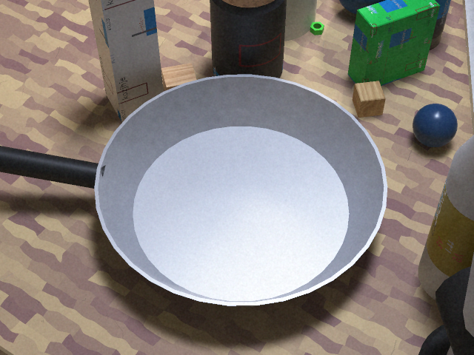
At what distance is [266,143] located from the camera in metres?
0.749

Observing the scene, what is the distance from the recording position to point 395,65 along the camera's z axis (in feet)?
2.572

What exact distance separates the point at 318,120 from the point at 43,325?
0.297 m

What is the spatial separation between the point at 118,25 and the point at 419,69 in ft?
1.007

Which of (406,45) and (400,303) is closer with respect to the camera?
(400,303)

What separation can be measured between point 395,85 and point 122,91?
265 mm

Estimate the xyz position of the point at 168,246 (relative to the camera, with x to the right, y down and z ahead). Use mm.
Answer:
(-57, 58, 680)

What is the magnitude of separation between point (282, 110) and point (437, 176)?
151mm

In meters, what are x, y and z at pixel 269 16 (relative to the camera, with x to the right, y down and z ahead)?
(0.028, -0.142, 0.719)

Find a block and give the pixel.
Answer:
[368,99]

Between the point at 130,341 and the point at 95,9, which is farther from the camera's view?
the point at 95,9

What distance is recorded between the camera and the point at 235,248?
67.9 cm

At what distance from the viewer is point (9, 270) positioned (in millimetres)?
672

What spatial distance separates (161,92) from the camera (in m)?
0.766

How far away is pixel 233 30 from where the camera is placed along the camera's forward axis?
2.390ft

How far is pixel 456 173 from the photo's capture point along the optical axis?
0.553m

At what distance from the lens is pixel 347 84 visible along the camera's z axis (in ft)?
2.628

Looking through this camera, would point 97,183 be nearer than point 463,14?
Yes

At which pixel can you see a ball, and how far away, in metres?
(435, 125), 0.721 metres
